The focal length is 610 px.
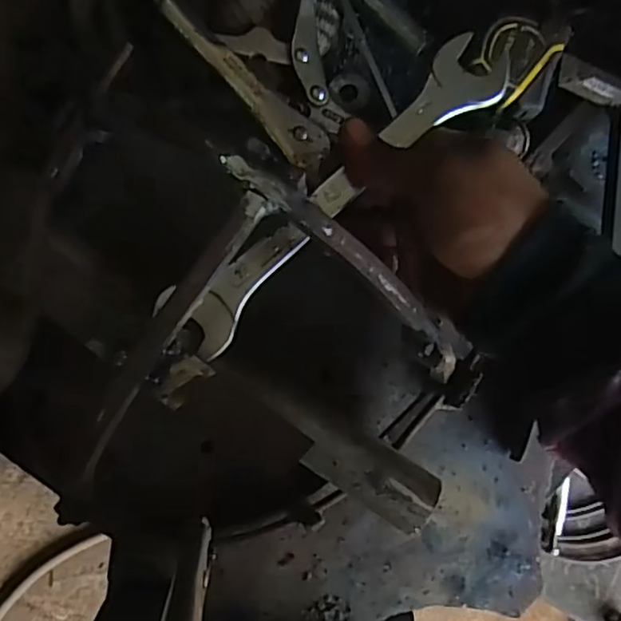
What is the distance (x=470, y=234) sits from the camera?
244mm

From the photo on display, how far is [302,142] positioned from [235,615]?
0.269m

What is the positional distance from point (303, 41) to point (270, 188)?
16.2cm

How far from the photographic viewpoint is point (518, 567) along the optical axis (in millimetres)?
345

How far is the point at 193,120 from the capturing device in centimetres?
35.1

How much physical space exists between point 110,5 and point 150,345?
8.38 inches

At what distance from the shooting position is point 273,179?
0.789 feet

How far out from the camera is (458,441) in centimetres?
35.3

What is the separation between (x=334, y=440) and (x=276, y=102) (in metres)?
0.193

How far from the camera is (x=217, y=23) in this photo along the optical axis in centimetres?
35.3

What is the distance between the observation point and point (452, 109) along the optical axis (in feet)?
0.971

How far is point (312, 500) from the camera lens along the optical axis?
1.098ft

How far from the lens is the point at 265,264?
0.940ft

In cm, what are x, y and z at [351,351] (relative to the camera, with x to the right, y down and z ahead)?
(2.4, 2.4, 35.5)

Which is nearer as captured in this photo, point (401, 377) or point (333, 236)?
point (333, 236)

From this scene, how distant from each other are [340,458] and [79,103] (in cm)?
23.7

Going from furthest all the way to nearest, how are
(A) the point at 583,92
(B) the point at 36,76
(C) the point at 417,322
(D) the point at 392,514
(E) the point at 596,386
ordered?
(A) the point at 583,92 → (B) the point at 36,76 → (D) the point at 392,514 → (C) the point at 417,322 → (E) the point at 596,386

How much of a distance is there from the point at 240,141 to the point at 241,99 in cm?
2.3

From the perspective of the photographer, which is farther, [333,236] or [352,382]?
[352,382]

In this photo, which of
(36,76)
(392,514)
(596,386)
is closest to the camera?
(596,386)

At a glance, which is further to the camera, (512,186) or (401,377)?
(401,377)

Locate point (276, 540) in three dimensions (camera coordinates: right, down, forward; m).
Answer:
(-0.019, 0.129, 0.340)

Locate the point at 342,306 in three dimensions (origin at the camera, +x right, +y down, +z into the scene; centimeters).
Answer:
(1.8, -0.3, 35.3)
